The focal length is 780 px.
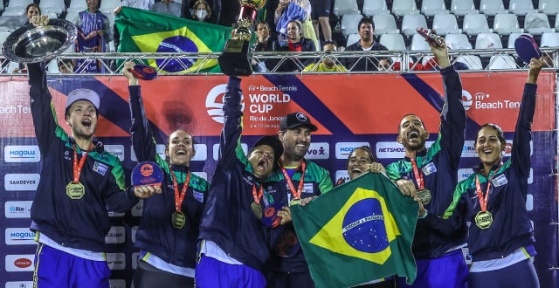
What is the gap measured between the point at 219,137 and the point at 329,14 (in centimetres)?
450

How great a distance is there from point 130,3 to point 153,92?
2.91 metres

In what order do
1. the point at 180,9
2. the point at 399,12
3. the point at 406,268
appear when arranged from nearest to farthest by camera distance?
1. the point at 406,268
2. the point at 180,9
3. the point at 399,12

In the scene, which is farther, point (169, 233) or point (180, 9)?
point (180, 9)

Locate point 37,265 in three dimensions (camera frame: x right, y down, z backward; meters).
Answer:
(-2.04, 1.02, -6.58)

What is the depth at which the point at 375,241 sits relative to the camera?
6.50 m

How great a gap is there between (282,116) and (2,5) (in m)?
6.61

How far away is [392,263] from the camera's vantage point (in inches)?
255

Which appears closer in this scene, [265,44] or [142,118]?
[142,118]

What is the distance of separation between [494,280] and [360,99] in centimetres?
215

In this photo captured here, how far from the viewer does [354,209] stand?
21.4ft

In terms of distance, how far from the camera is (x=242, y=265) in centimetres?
648

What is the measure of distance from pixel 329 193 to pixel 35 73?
2.68 metres

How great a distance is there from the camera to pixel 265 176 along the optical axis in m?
6.93

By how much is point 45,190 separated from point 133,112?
101 cm

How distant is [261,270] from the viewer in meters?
6.59

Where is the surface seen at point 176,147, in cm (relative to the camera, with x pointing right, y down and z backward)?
(-91, 3, -696)

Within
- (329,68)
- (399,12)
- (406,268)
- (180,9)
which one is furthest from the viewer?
(399,12)

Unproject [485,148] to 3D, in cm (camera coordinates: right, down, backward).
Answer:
(182, 4, -694)

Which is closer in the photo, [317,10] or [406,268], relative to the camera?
[406,268]

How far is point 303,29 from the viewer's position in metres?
9.49

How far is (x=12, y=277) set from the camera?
24.9 ft

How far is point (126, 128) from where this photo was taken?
7633 millimetres
